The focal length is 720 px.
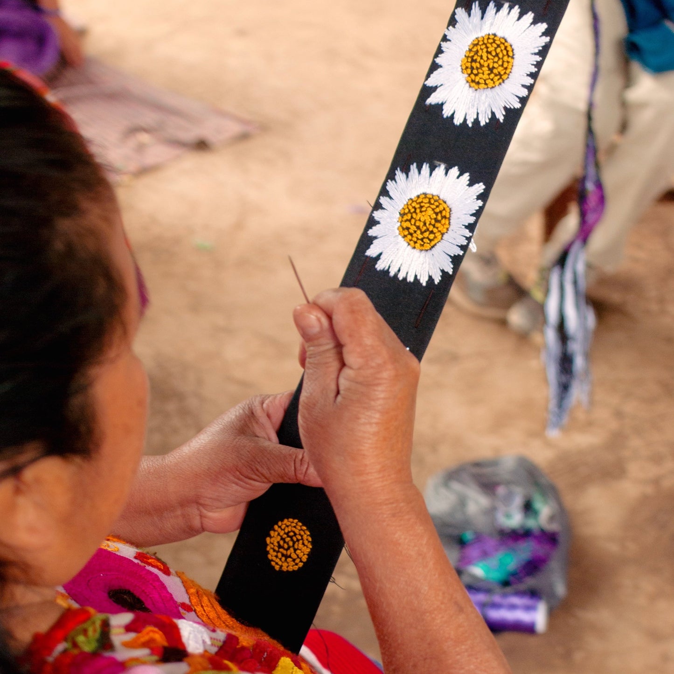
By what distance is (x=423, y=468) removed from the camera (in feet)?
6.98

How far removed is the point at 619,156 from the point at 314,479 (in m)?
1.96

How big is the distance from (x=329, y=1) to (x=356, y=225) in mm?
2841

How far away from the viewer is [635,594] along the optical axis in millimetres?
1795

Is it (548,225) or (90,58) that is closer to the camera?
(548,225)

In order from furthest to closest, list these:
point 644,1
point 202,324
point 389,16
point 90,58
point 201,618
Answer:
point 389,16, point 90,58, point 202,324, point 644,1, point 201,618

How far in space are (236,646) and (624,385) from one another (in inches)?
79.2

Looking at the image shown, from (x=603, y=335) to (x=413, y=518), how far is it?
82.4 inches

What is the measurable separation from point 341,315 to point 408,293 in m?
0.19

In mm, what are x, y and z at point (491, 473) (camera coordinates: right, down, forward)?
(421, 371, 1960)

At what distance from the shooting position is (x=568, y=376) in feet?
6.99

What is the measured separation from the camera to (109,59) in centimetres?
441

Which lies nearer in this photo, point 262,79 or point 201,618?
point 201,618

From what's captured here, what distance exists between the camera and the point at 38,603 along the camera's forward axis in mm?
631

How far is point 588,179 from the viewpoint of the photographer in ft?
5.97

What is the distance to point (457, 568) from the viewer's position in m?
1.78

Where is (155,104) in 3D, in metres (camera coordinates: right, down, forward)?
(-0.99, -1.26, 3.91)

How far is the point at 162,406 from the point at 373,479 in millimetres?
1641

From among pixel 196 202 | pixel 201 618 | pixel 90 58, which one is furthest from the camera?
pixel 90 58

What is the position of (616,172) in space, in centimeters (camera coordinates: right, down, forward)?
(94, -56, 243)

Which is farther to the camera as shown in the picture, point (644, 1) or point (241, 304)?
point (241, 304)

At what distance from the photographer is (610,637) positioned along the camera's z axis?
5.60ft

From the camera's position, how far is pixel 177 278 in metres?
2.83
